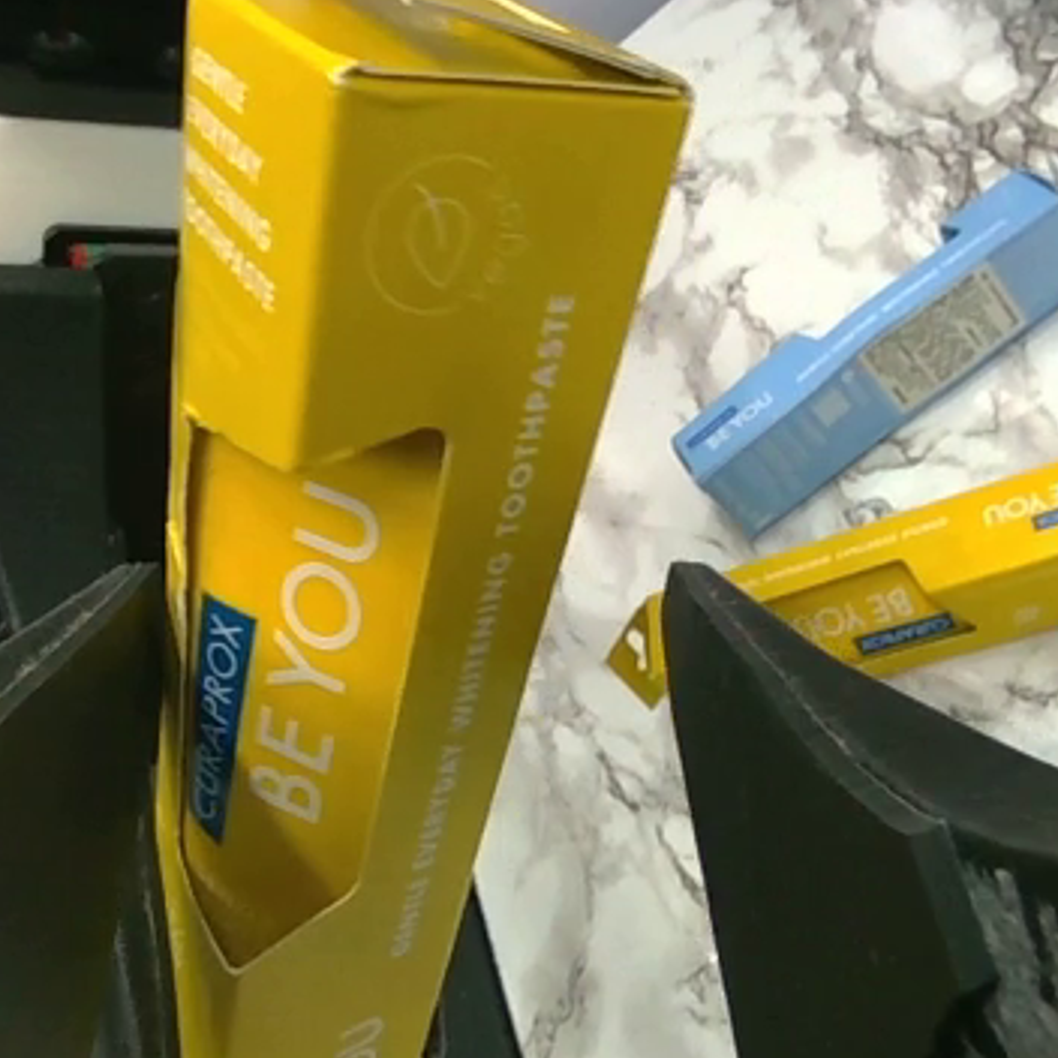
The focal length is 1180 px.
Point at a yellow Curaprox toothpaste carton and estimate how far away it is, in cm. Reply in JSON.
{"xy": [1044, 548], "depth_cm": 33.7}
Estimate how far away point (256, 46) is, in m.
0.095
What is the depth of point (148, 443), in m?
0.183
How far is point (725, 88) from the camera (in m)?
0.629
